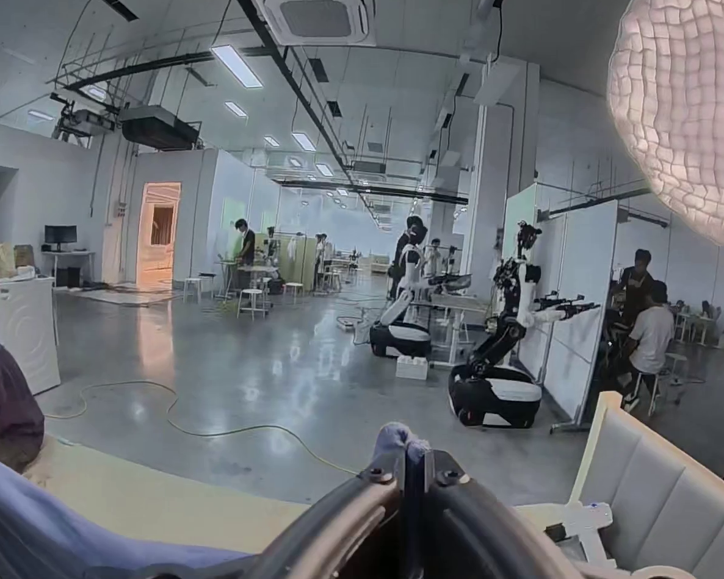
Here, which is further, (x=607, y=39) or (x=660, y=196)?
(x=607, y=39)

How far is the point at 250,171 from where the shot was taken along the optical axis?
23.380 ft

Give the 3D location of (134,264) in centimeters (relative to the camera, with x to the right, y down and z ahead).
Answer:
(-479.1, -54.9, 635.5)

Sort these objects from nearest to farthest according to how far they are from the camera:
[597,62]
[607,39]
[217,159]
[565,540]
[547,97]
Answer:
[565,540]
[607,39]
[597,62]
[547,97]
[217,159]

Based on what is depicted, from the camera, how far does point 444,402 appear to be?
2.77m

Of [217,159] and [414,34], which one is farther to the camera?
[217,159]

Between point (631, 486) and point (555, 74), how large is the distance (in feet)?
21.55

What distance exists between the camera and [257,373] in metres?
3.10

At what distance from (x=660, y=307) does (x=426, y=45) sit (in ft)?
17.41

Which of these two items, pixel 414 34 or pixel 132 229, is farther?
pixel 132 229

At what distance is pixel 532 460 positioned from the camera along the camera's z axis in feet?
6.04

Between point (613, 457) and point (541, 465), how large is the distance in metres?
1.37

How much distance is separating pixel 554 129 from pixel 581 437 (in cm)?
588.3

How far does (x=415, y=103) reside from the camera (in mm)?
6461

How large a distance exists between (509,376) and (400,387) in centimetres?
101.5

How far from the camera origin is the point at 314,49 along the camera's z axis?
5.39 m

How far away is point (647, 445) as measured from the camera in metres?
0.56

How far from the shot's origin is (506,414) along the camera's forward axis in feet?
7.34

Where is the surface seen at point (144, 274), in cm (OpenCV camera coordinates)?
(-467.5, -34.2, 657.6)

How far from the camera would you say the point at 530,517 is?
2.538 feet

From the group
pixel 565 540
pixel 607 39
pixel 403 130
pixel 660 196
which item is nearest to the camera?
pixel 565 540

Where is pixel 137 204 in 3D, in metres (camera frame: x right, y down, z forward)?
(-4.834, -1.805, 6.351)

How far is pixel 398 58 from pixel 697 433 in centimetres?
693.2
